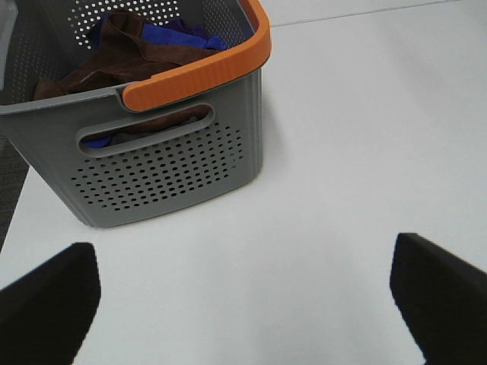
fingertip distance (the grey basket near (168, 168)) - 269 mm
